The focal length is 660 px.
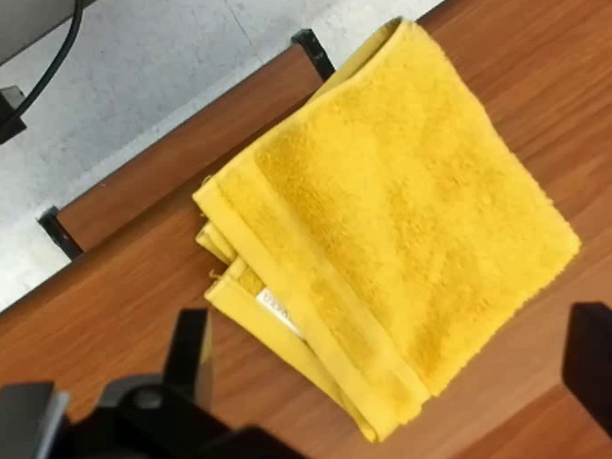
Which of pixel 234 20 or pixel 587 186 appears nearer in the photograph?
pixel 587 186

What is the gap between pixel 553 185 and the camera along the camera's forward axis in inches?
15.64

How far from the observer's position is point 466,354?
0.391m

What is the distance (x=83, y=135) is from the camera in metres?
1.042

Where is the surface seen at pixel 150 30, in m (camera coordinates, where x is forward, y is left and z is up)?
(1.019, 0.240, 0.307)

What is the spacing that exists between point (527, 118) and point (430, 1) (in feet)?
2.557

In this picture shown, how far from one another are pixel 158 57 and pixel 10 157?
282mm

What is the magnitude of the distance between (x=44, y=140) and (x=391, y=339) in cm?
82.0

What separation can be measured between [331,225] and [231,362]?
103 mm

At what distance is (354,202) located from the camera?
0.373 meters

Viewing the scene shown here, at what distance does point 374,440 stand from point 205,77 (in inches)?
30.81

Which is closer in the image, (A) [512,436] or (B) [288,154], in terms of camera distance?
(B) [288,154]

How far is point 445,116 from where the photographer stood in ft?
1.196

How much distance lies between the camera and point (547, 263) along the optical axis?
389 millimetres

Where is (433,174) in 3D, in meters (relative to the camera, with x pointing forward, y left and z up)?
(0.373, -0.071, 0.031)

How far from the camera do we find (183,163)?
3.287 feet

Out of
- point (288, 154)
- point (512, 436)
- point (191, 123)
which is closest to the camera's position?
point (288, 154)

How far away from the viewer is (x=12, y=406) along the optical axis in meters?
0.106

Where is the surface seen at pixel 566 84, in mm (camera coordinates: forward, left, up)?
(382, -147, 82)

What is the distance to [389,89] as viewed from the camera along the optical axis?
35.9cm

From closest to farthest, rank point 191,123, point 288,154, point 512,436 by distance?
point 288,154, point 512,436, point 191,123

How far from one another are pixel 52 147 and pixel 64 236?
0.143m
